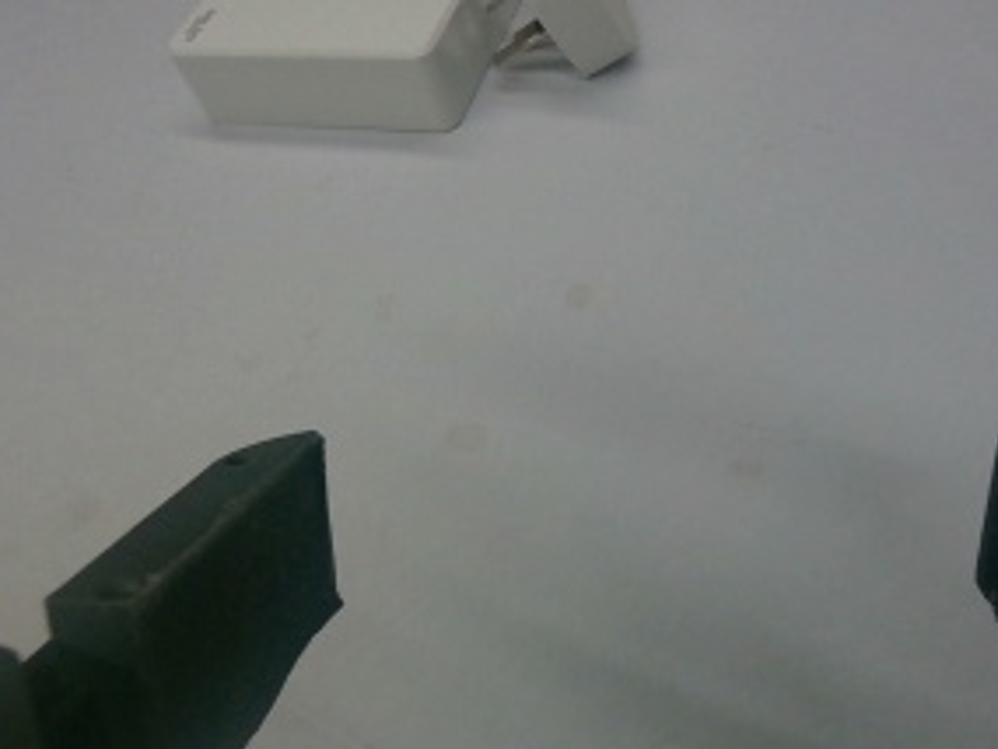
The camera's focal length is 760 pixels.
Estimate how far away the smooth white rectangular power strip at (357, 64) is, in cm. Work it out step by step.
Physical size ≈ 9.0 cm
Edge pixels: (180, 64), (488, 64)
Size in the image = 488 - 180 = 308 px
Depth = focal length * physical size / size in the image = 760 * 9.0 / 308 = 22.2 cm
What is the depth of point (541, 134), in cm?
20.9
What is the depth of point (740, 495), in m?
0.145
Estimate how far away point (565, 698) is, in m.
0.131
